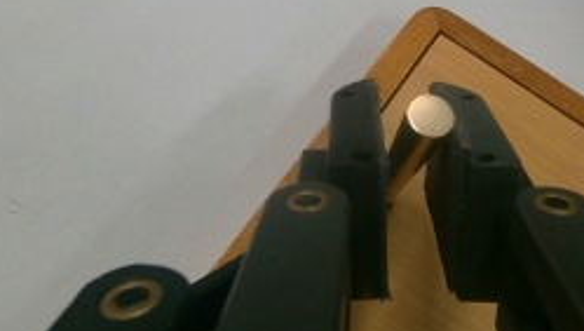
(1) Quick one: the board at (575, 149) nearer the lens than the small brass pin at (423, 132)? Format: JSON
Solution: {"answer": false}
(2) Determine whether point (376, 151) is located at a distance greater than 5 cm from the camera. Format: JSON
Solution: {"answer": true}
